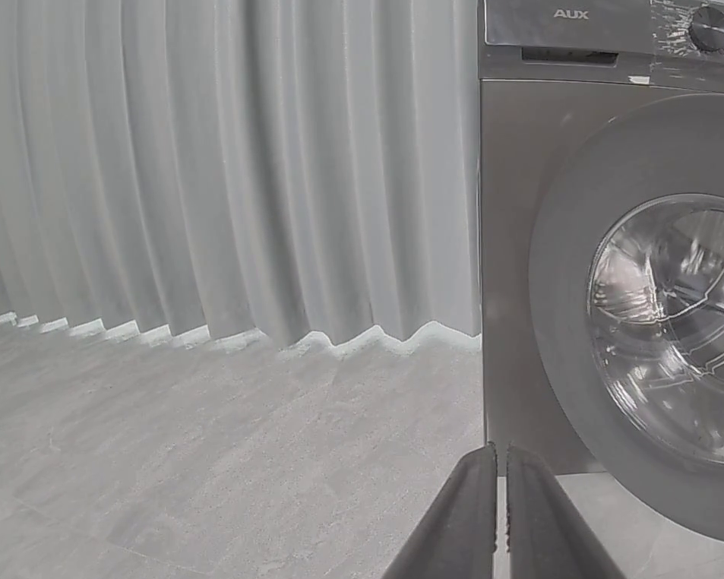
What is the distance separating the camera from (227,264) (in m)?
1.27

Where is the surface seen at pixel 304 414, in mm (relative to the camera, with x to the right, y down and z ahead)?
(-153, 312, 1017)

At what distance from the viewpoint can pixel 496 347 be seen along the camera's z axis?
0.58 metres

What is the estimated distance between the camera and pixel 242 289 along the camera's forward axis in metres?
1.31

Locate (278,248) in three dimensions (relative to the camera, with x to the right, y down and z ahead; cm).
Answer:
(-24.7, -11.7, 119.2)

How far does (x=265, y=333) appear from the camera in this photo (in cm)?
132.5

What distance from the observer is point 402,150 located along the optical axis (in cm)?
101.4

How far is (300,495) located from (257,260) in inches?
25.60

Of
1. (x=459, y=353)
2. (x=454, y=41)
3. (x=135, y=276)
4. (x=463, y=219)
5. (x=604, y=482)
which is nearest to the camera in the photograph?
(x=604, y=482)

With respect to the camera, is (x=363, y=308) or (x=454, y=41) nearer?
(x=454, y=41)

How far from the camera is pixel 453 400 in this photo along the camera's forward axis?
3.180 ft

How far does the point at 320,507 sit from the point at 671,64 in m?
0.94

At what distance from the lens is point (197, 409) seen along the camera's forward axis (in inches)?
42.53

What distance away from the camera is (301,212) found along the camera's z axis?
1132 mm

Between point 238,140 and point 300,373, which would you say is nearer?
point 238,140

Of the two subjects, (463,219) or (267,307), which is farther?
(267,307)

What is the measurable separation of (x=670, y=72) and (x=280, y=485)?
997 mm

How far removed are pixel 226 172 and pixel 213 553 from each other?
3.039ft

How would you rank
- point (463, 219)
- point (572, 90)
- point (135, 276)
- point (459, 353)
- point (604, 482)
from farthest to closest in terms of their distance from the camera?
1. point (135, 276)
2. point (459, 353)
3. point (463, 219)
4. point (604, 482)
5. point (572, 90)

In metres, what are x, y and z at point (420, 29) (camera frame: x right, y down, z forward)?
(0.111, -0.649, 0.865)

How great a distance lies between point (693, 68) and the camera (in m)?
0.32

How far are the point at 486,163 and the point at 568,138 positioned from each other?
0.11 metres

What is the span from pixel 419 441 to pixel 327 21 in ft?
3.44
